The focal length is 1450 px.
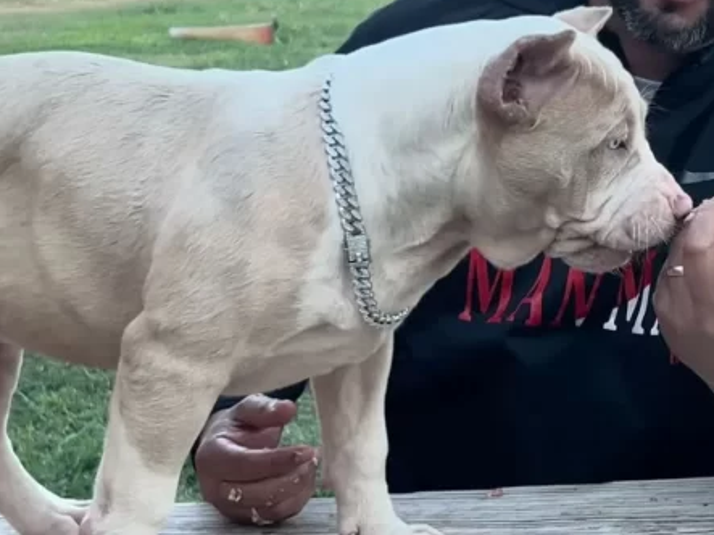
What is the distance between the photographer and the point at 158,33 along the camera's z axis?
16.1ft

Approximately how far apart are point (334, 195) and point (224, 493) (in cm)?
37

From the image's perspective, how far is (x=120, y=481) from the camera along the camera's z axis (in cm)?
95

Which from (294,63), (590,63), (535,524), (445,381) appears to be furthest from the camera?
(294,63)

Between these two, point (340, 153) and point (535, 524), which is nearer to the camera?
point (340, 153)

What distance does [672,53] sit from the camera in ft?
4.79

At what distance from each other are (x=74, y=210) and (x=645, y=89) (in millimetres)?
692

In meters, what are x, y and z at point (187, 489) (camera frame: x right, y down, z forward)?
(-0.29, 0.38, 2.50)

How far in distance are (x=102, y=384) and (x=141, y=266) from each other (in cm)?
215

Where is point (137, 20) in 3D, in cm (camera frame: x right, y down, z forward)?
(-76, -86, 505)

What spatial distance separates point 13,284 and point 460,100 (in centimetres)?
33

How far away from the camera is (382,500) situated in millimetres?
1107

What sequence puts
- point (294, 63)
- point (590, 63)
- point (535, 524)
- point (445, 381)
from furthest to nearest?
point (294, 63), point (445, 381), point (535, 524), point (590, 63)

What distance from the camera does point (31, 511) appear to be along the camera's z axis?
45.9 inches

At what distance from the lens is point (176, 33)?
4.85 meters

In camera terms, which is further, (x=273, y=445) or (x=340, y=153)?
(x=273, y=445)

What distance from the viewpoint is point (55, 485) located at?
251cm

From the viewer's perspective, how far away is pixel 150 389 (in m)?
0.94

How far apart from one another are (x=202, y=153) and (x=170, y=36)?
13.0 ft

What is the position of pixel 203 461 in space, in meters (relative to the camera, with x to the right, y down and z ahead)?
(-0.13, 0.17, 1.23)

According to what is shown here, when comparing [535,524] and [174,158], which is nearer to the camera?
[174,158]

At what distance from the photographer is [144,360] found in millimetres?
943

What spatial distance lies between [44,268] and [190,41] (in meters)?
3.83
